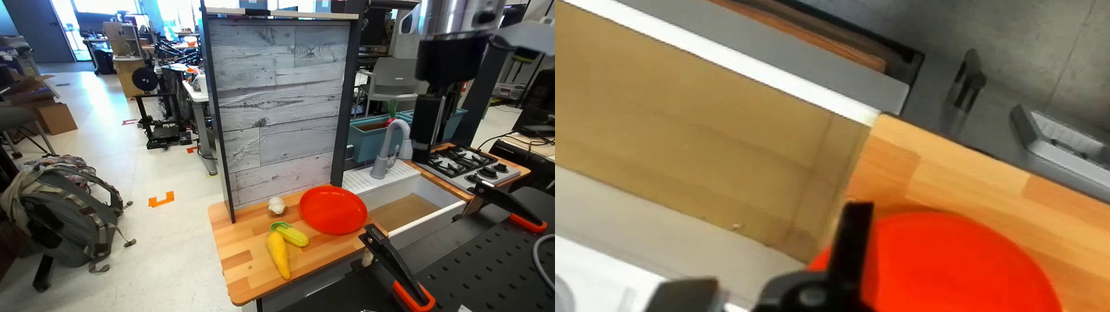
What distance separates the plate near 963,287 from the camera?
Answer:
approximately 45.4 centimetres
What distance separates the spot at pixel 592,244 from the camera?
Answer:
approximately 51.0 centimetres
What distance separates the spot at pixel 946,293 from the camera?
Answer:
approximately 45.7 centimetres
What distance separates the spot at pixel 898,172 from the camera?
Answer:
approximately 44.9 centimetres
What distance separates the spot at pixel 560,72 from the camera?
Answer:
approximately 57.9 centimetres
